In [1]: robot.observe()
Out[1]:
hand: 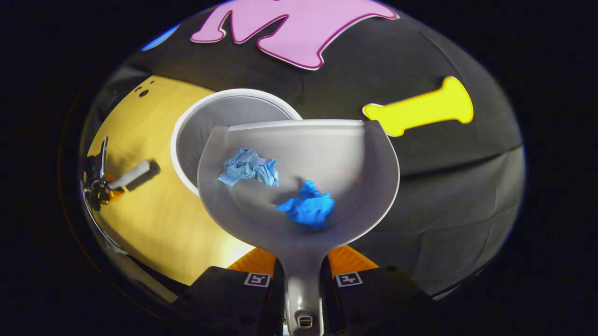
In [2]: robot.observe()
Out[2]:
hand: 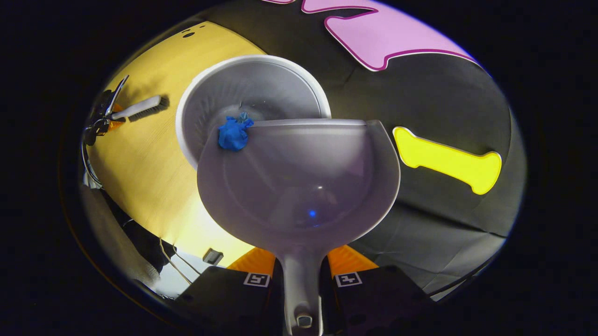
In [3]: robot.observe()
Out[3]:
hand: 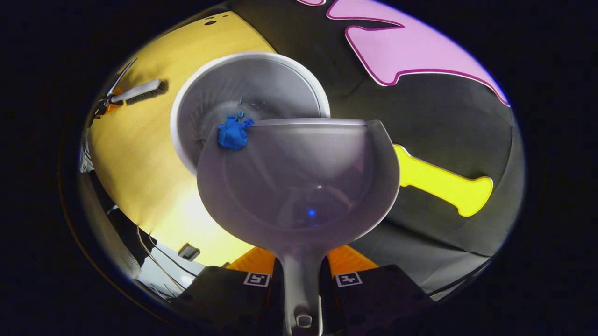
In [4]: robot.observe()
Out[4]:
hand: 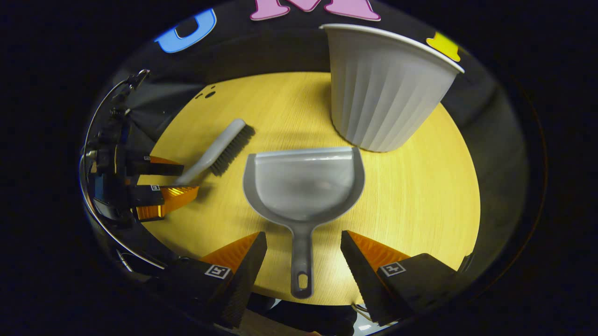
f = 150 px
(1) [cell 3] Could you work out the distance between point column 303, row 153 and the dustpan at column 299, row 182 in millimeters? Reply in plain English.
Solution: In the real scene, point column 303, row 153 and the dustpan at column 299, row 182 are separated by 38 millimetres, point to point.
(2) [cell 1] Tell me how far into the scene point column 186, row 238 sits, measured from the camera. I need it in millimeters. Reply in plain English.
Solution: Point column 186, row 238 appears at a camera distance of 314 millimetres.
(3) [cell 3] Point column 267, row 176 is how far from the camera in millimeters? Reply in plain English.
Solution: The scene depth at point column 267, row 176 is 170 millimetres.
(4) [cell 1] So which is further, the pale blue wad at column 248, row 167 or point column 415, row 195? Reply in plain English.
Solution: Of the pale blue wad at column 248, row 167 and point column 415, row 195, the more distant from the viewpoint is point column 415, row 195.
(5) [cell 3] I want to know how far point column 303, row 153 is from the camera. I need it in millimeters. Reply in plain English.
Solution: From the lens, point column 303, row 153 is about 168 millimetres away.
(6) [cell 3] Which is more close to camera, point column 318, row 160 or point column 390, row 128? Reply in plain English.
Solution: Between point column 318, row 160 and point column 390, row 128, the one that comes first in depth is point column 318, row 160.
